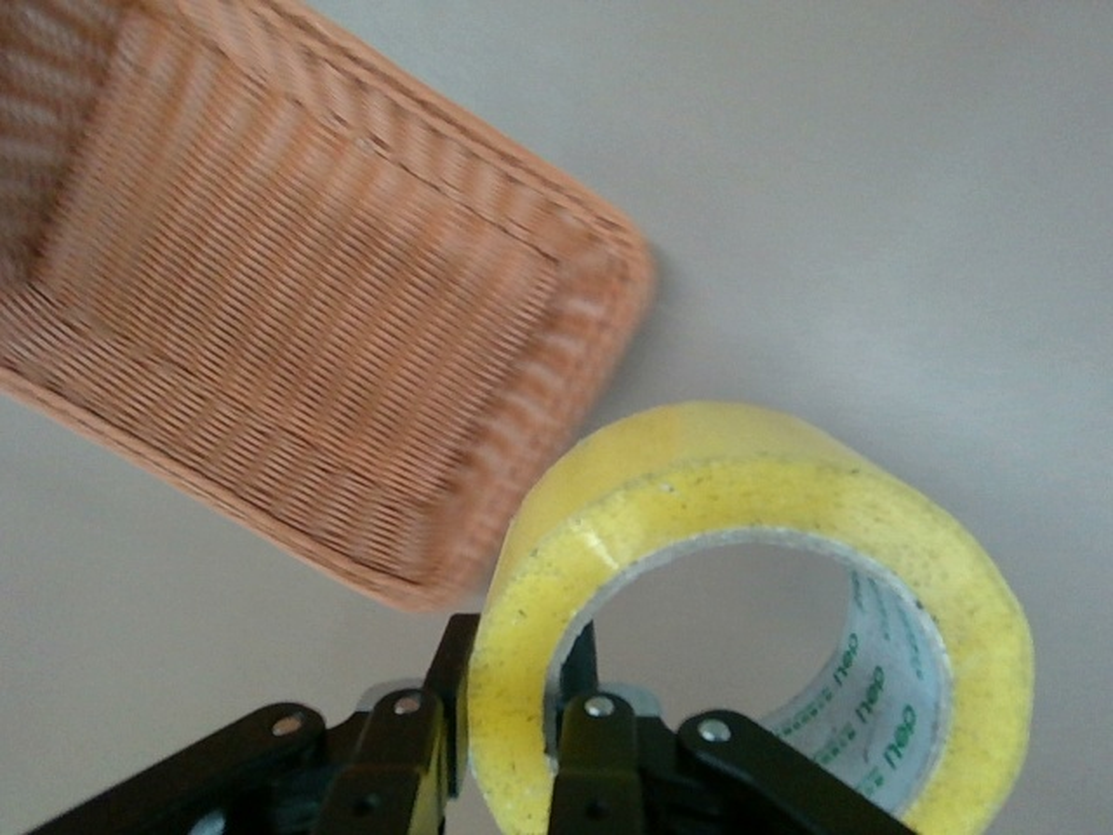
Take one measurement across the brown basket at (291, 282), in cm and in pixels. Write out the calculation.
Actual span ≈ 24.1 cm
Edge pixels: (149, 467), (380, 58)
Span in pixels = √((380 − 149)² + (467 − 58)²) = 470 px
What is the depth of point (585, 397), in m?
0.35
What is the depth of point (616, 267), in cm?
33.3
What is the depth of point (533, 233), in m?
0.37
